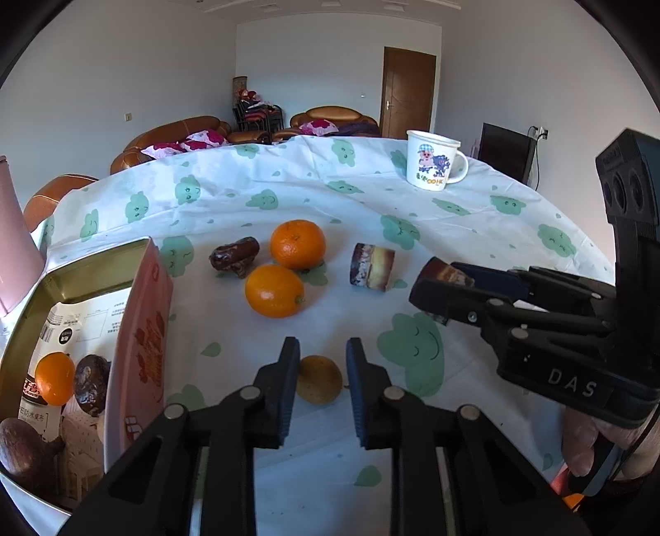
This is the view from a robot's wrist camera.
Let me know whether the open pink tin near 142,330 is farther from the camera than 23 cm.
no
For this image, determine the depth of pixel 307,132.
approximately 304.7 cm
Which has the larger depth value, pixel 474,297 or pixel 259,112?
pixel 259,112
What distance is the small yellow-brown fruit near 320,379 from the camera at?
approximately 11.5 cm
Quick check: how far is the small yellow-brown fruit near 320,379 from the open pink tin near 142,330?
approximately 10.5 cm
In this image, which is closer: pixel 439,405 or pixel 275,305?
pixel 439,405
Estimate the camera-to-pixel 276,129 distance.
approximately 357.0 cm
